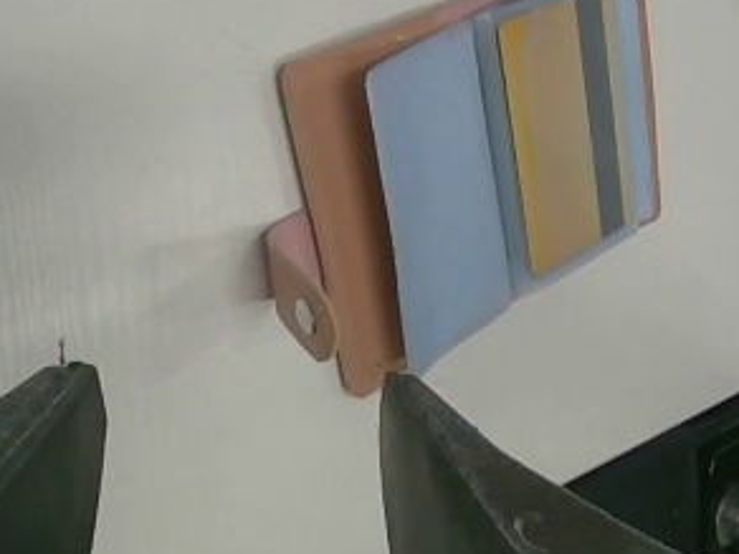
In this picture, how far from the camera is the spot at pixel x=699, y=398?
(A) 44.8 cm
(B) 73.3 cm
(A)

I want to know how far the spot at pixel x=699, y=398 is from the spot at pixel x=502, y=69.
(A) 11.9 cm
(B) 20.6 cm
(B)

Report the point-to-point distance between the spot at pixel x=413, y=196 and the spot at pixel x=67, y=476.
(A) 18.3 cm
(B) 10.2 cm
(A)

